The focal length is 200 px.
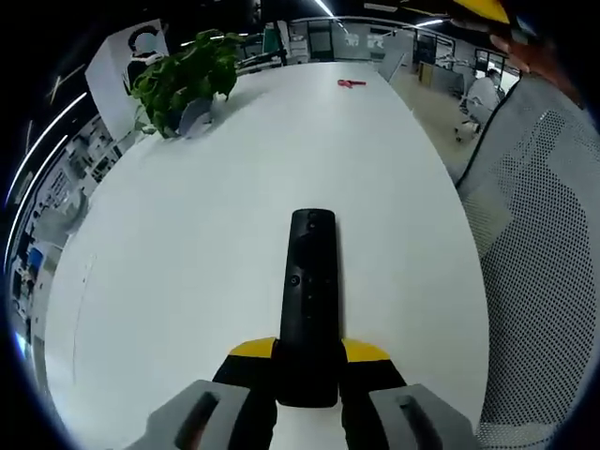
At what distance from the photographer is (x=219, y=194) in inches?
8.78

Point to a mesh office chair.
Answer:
(544, 272)

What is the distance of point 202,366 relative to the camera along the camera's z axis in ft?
0.39

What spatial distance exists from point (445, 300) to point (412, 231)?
0.07m

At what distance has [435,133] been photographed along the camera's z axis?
1705 millimetres

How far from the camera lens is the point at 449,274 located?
0.451ft

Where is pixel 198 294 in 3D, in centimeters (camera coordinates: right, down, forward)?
(-10.1, 4.9, 15.4)

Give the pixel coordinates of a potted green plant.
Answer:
(183, 79)

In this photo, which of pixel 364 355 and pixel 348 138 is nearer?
pixel 364 355

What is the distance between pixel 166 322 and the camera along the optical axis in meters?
0.14

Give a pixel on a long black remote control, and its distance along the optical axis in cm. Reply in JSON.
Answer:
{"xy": [309, 291], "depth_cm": 11.8}

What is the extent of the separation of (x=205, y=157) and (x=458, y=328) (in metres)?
0.41

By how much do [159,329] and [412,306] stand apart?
0.741 feet

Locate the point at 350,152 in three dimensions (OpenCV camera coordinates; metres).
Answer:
(0.052, -0.116, 0.239)

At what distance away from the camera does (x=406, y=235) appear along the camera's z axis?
163 millimetres

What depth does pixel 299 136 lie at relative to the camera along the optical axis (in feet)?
0.91

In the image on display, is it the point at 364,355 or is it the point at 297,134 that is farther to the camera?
the point at 297,134

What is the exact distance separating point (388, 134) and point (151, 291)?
384 mm

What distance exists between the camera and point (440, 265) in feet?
0.47

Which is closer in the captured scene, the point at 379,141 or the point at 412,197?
the point at 412,197

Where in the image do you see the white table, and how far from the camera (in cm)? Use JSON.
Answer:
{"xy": [206, 215], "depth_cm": 20.6}
